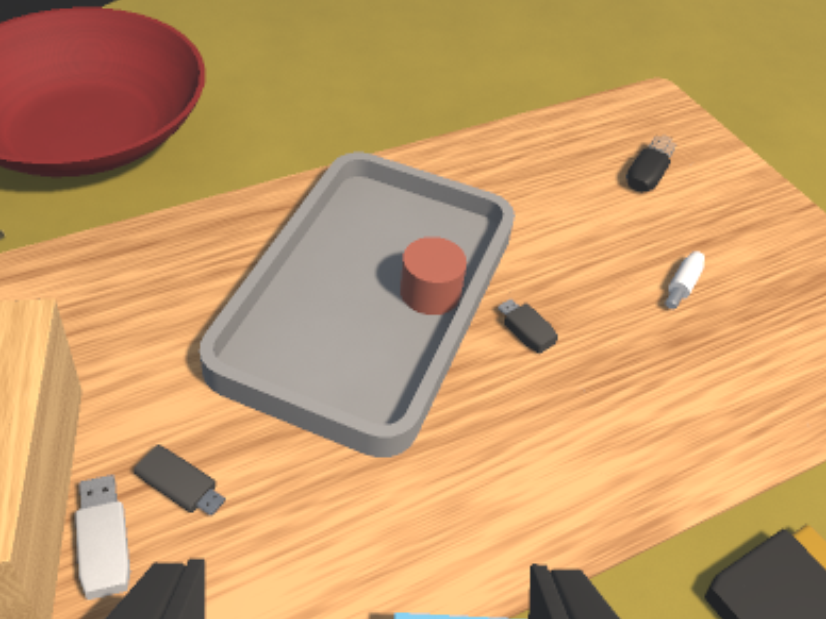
### is the tray @ (348, 309) left of the jaws
Yes or no?
yes

### Looking at the image, how far left or right of the fingertips is the cylinder @ (433, 275), in cm?
right: 2.5 centimeters

### What's the remaining forward stroke to the plug @ (529, 326), in cm?
26.1 centimeters

### what's the side-to-side gap from the fingers to the plug @ (529, 326)
In cm, please.
right: 6.6 centimeters

